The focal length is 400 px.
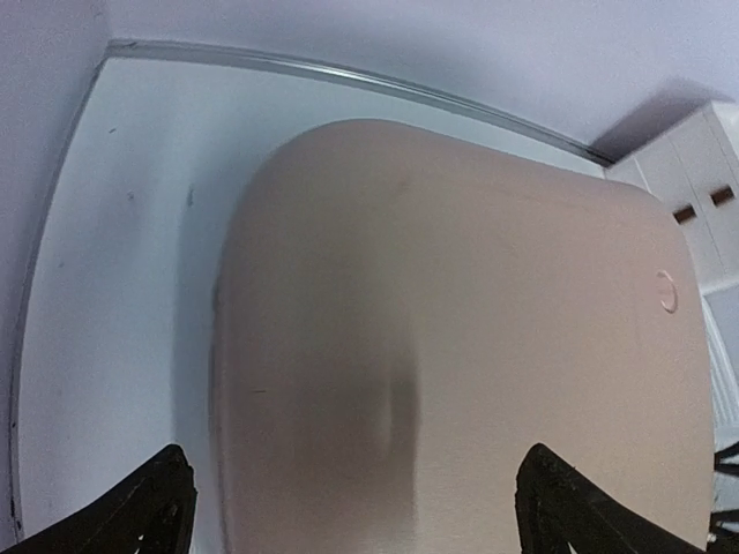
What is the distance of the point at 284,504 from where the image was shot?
12.8 centimetres

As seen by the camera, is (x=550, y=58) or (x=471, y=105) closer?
(x=550, y=58)

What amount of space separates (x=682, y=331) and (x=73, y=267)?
1.664 ft

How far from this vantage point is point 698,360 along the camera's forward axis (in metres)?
0.209

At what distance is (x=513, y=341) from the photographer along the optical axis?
160mm

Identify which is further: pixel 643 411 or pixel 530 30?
pixel 530 30

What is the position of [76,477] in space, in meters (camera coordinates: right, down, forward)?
(-0.250, 0.182, 0.252)

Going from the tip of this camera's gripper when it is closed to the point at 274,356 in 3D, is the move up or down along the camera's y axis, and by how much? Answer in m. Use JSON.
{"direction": "up", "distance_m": 0.022}

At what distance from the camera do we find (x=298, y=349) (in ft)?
0.446

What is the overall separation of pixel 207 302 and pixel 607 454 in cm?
32.8

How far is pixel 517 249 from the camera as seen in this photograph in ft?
0.575

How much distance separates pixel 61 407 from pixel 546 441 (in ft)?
1.211

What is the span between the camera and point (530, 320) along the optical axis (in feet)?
0.543

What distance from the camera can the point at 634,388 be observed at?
0.582 ft

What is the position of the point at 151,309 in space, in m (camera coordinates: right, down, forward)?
(-0.188, 0.035, 0.322)

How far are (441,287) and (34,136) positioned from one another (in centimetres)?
38.1

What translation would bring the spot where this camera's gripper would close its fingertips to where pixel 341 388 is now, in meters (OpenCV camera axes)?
(-0.006, -0.012, 0.041)

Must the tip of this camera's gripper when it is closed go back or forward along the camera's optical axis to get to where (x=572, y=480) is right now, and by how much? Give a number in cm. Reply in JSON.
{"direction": "back", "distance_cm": 2.3}

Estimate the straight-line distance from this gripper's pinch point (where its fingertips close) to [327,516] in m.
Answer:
0.048

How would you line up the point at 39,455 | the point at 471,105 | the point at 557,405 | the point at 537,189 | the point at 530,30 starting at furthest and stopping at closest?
the point at 471,105 → the point at 530,30 → the point at 39,455 → the point at 537,189 → the point at 557,405

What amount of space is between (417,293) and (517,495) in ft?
0.272

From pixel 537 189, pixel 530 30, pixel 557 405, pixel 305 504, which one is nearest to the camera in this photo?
pixel 305 504

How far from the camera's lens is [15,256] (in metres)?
0.266

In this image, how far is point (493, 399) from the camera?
14.8cm

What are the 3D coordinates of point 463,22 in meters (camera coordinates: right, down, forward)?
(0.130, -0.312, 0.417)

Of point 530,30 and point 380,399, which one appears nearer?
point 380,399

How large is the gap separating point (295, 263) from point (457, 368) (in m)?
0.074
